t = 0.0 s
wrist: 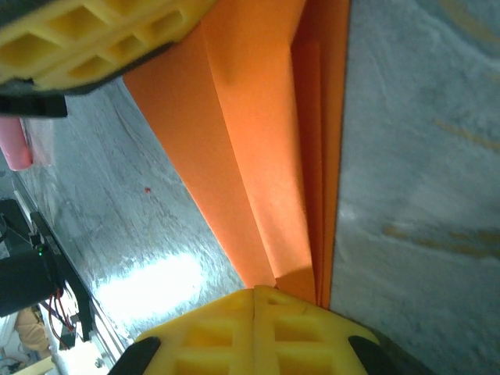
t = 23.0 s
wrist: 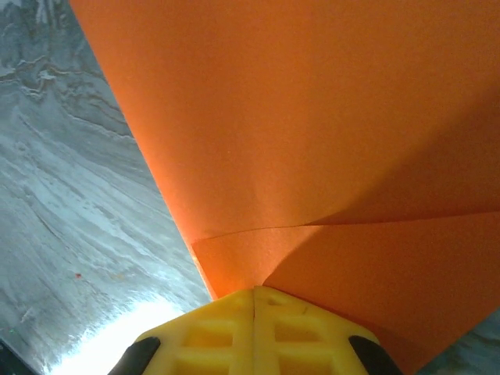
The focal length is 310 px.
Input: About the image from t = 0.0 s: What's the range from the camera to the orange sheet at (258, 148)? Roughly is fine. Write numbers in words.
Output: seventy-seven millimetres
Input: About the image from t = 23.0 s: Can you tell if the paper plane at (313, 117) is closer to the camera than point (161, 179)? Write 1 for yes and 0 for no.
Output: 1
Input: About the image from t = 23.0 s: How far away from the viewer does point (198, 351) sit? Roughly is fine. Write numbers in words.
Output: sixty millimetres
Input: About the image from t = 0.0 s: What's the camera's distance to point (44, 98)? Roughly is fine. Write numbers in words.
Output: one hundred nine millimetres
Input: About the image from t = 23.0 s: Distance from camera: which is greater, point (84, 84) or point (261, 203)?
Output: point (84, 84)
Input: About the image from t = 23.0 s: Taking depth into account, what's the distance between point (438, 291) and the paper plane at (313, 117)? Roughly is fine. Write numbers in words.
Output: forty-five millimetres
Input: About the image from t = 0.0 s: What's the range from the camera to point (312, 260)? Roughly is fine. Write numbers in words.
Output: seventy-four millimetres
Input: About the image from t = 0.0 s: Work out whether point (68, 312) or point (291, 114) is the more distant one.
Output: point (68, 312)
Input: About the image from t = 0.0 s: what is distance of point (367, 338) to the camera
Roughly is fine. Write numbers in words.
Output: sixty-four millimetres
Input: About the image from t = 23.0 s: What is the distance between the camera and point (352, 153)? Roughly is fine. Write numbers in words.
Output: sixty-five millimetres
